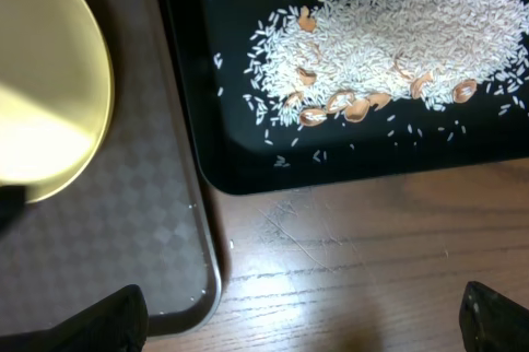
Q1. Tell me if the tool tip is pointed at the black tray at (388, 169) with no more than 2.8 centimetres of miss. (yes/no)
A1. No

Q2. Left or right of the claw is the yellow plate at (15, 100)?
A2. Left

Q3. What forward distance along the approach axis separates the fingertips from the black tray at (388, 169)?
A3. ~16 centimetres

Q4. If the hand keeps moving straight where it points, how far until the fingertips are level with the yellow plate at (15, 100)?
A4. ~20 centimetres

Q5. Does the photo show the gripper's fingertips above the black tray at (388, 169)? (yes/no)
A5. No

